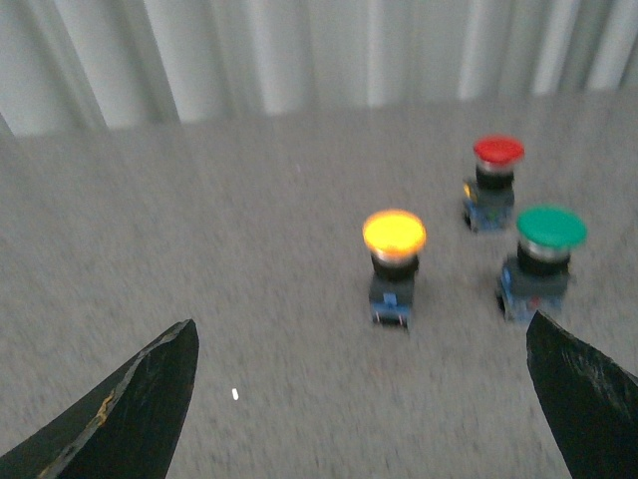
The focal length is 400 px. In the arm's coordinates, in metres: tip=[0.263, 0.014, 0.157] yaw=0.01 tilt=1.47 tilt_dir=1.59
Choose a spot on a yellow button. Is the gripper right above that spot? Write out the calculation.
Yellow button: at (395, 235)
Going straight down, the gripper lands: below the picture
Offset right in the picture: about 0.033 m
Offset up in the picture: about 0.130 m
Picture right, in the arm's axes = (cos(yaw), sin(yaw)) = (cos(0.01), sin(0.01)) = (1.000, 0.010)
Picture up, in the arm's axes = (-sin(yaw), cos(yaw)) = (-0.010, 1.000)
Move = offset right * picture right + offset up * picture up = 0.033 * (1.000, 0.010) + 0.130 * (-0.010, 1.000) = (0.032, 0.130) m
Target = tip + move = (0.263, 0.014) + (0.032, 0.130) = (0.295, 0.144) m
Length of the move = sqrt(0.032^2 + 0.130^2) = 0.134 m
Lined up (within 0.02 m)? 0.134 >= 0.02, so no
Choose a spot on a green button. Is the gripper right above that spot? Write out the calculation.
Green button: at (552, 227)
Going straight down, the gripper lands: below the picture
Offset right in the picture: about 0.126 m
Offset up in the picture: about 0.127 m
Picture right, in the arm's axes = (cos(yaw), sin(yaw)) = (cos(0.01), sin(0.01)) = (1.000, 0.010)
Picture up, in the arm's axes = (-sin(yaw), cos(yaw)) = (-0.010, 1.000)
Move = offset right * picture right + offset up * picture up = 0.126 * (1.000, 0.010) + 0.127 * (-0.010, 1.000) = (0.125, 0.128) m
Target = tip + move = (0.263, 0.014) + (0.125, 0.128) = (0.388, 0.142) m
Length of the move = sqrt(0.125^2 + 0.128^2) = 0.179 m
Lined up (within 0.02 m)? 0.179 >= 0.02, so no
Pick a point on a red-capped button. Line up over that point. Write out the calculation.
Red-capped button: at (499, 150)
Going straight down, the gripper lands: below the picture
Offset right in the picture: about 0.130 m
Offset up in the picture: about 0.225 m
Picture right, in the arm's axes = (cos(yaw), sin(yaw)) = (cos(0.01), sin(0.01)) = (1.000, 0.010)
Picture up, in the arm's axes = (-sin(yaw), cos(yaw)) = (-0.010, 1.000)
Move = offset right * picture right + offset up * picture up = 0.130 * (1.000, 0.010) + 0.225 * (-0.010, 1.000) = (0.128, 0.226) m
Target = tip + move = (0.263, 0.014) + (0.128, 0.226) = (0.391, 0.240) m
Length of the move = sqrt(0.128^2 + 0.226^2) = 0.260 m
Lined up before the move (within 0.02 m)? 0.260 >= 0.02, so no
